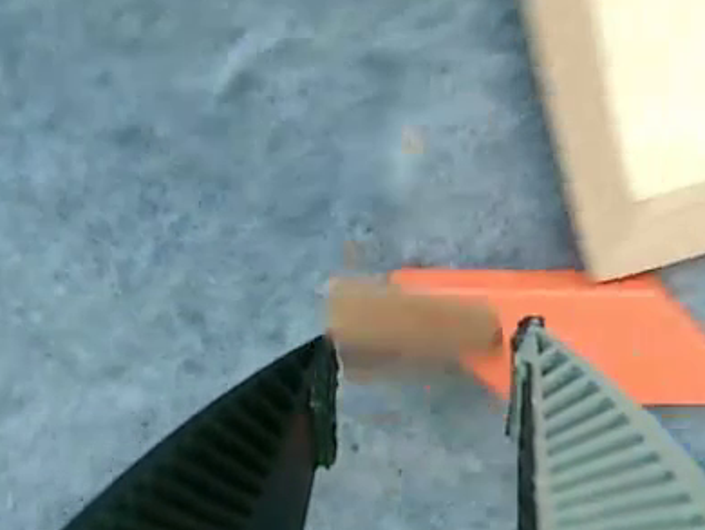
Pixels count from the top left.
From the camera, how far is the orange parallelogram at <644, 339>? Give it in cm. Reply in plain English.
Along the camera's viewing axis, the orange parallelogram at <644, 339> is 15.0 centimeters out.

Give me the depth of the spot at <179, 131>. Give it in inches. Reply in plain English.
The spot at <179, 131> lies at roughly 5.7 inches from the camera.

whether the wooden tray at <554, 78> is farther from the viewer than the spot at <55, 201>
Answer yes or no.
No

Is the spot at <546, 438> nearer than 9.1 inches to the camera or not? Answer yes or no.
Yes

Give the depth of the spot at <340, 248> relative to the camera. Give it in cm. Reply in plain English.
From where the picture was taken, the spot at <340, 248> is about 15.4 centimeters away.

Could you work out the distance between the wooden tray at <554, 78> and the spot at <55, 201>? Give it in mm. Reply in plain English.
From the wooden tray at <554, 78> to the spot at <55, 201> it is 91 millimeters.

